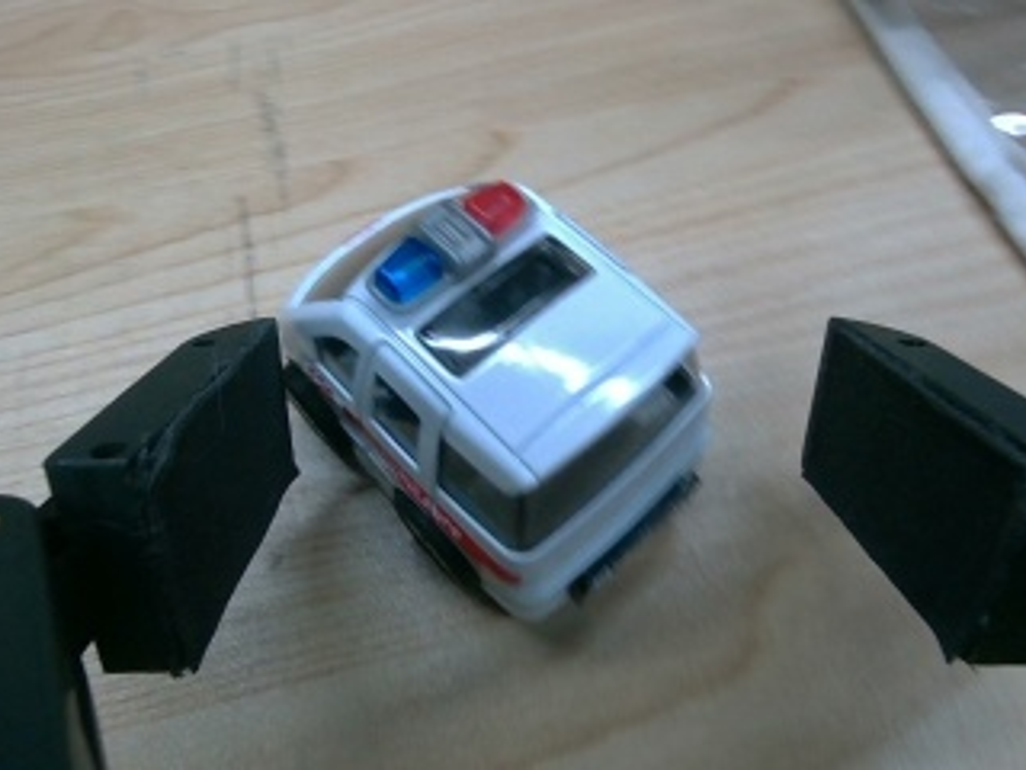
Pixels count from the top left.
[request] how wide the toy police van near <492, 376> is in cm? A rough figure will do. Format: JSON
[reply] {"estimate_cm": 6}
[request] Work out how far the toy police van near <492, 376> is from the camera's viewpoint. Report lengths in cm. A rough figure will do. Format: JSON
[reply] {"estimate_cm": 9}
